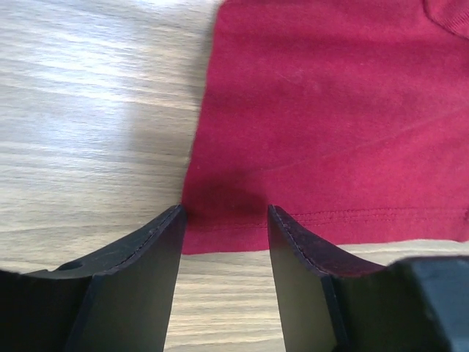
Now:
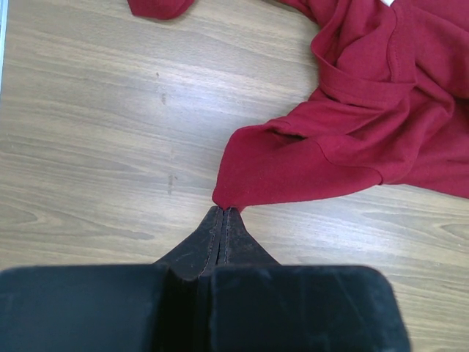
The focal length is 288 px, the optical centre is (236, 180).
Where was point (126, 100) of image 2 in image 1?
out of view
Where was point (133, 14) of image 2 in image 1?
out of view
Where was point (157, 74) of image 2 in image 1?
out of view
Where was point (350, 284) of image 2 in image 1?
on the gripper
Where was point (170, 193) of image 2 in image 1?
out of view
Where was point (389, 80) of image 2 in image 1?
out of view
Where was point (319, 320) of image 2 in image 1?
on the gripper
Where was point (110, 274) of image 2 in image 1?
on the gripper
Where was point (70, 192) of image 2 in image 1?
out of view
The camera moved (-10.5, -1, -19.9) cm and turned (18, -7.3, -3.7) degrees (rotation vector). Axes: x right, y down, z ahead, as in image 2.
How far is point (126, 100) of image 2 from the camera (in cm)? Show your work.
Same point in image 1: out of view, so can't triangulate
Depth ≈ 31.2 cm
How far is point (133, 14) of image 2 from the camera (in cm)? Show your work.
Same point in image 1: out of view, so can't triangulate
Depth ≈ 29.8 cm
